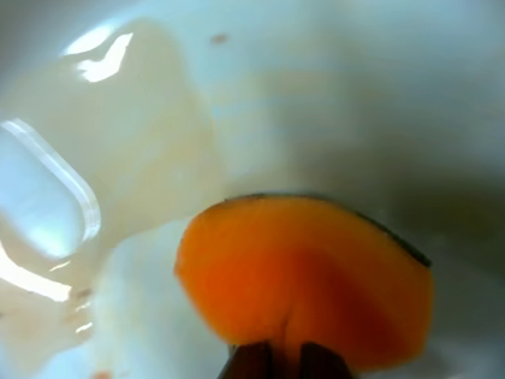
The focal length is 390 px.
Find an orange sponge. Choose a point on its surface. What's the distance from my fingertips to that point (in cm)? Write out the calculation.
Where the fingertips would meet: at (284, 334), depth: about 9.5 cm
Orange sponge: at (299, 274), depth: about 8.4 cm
Forward = object depth - fingertip depth = 8.4 - 9.5 = -1.1 cm
Right of the fingertips: about 0.4 cm
Down from the fingertips: about -1.7 cm
Straight-line distance = sqrt(forward^2 + right^2 + down^2) = sqrt((-1.1)^2 + 0.4^2 + (-1.7)^2) = 2.1 cm
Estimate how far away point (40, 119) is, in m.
0.084
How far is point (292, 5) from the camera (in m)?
0.081
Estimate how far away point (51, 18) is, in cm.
7.8
